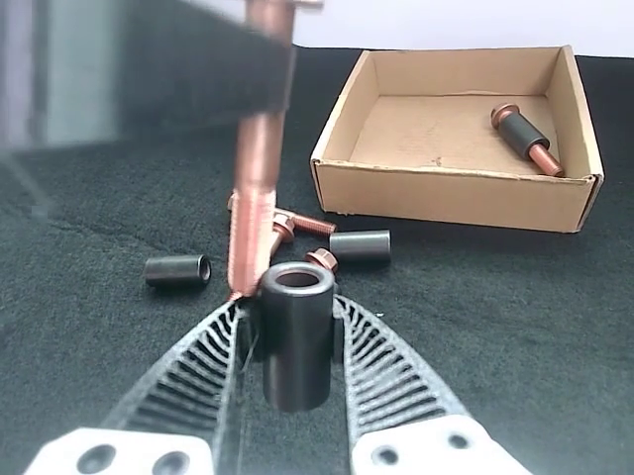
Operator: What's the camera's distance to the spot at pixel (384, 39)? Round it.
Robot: About 18 in
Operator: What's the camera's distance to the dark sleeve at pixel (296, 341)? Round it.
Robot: About 5 in
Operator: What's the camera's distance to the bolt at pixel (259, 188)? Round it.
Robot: About 4 in
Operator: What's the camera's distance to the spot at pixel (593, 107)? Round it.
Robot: About 13 in
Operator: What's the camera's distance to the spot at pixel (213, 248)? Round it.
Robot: About 12 in
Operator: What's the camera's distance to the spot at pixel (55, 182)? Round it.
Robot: About 15 in
